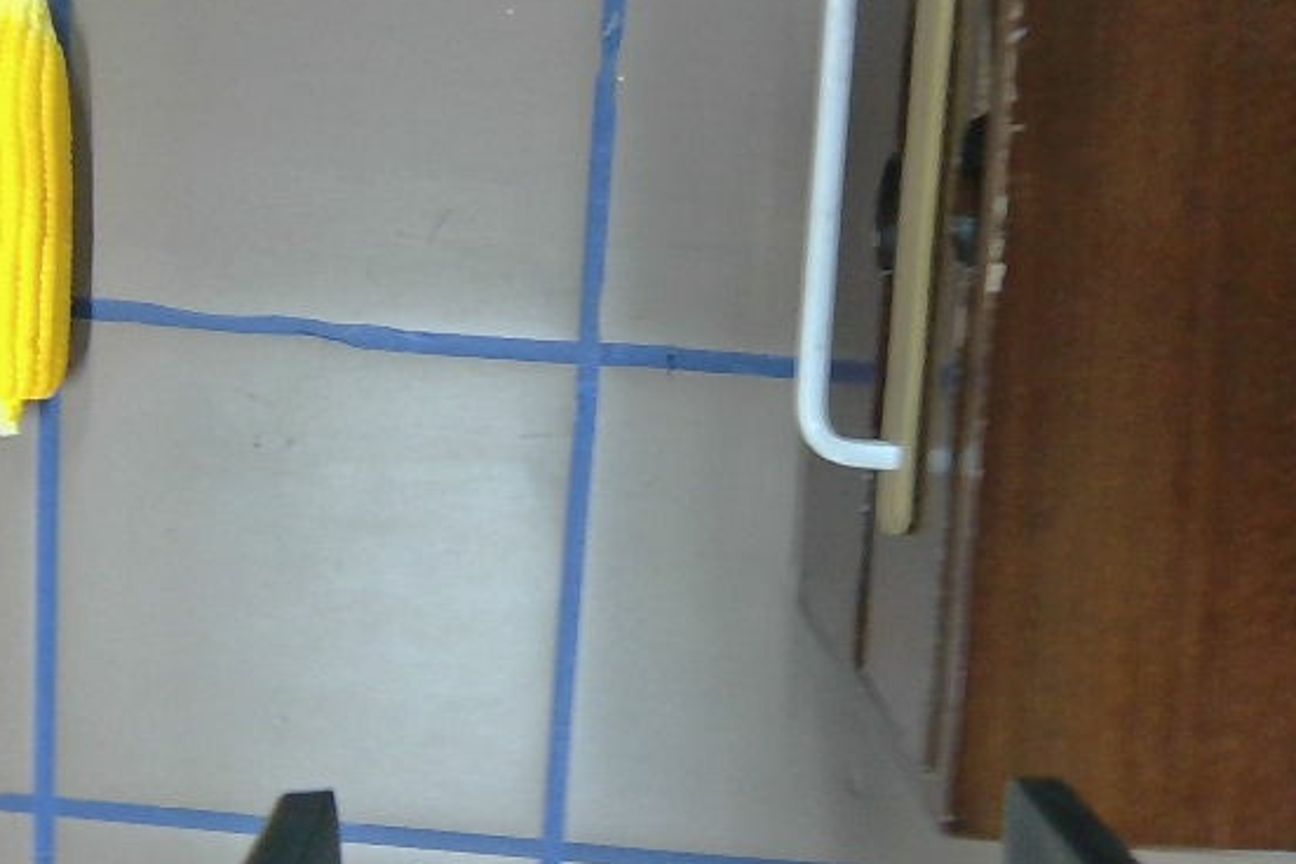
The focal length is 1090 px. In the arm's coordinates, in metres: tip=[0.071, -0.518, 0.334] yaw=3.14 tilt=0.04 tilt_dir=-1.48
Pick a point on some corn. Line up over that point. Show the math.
Corn: at (5, 170)
Where the gripper would land: (615, 492)
Offset right in the image ≈ -0.247 m
Offset up in the image ≈ 0.145 m
Image right, in the arm's axes = (cos(yaw), sin(yaw)) = (cos(3.14), sin(3.14)) = (-1.000, 0.002)
Image up, in the arm's axes = (-sin(yaw), cos(yaw)) = (-0.002, -1.000)
Move = offset right × image right + offset up × image up = -0.247 × (-1.000, 0.002) + 0.145 × (-0.002, -1.000) = (0.247, -0.145) m
Goal = tip + move = (0.071, -0.518) + (0.247, -0.145) = (0.318, -0.663) m
Distance to move = √(0.247² + (-0.145)²) = 0.286 m
Lined up already (within 0.02 m)? 0.286 ≥ 0.02, so no
